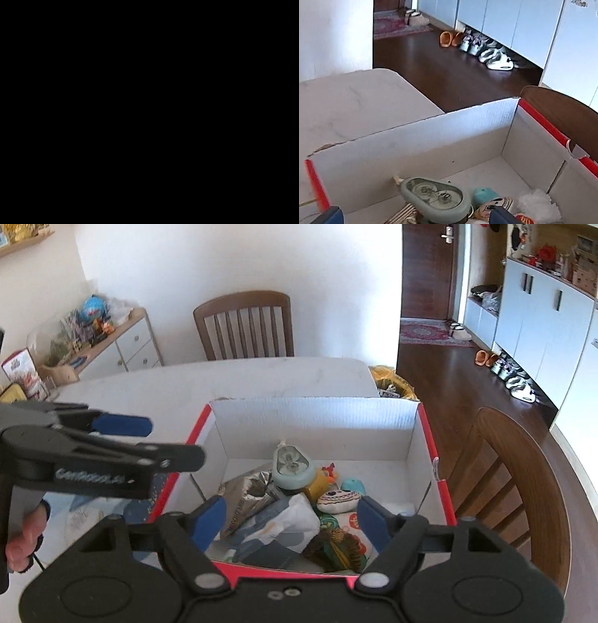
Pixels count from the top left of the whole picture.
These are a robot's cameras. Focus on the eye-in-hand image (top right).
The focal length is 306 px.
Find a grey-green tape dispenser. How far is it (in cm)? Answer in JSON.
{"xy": [437, 199], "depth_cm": 31.7}
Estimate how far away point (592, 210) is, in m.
0.317
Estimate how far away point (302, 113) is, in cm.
49.9
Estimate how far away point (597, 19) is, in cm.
148.1
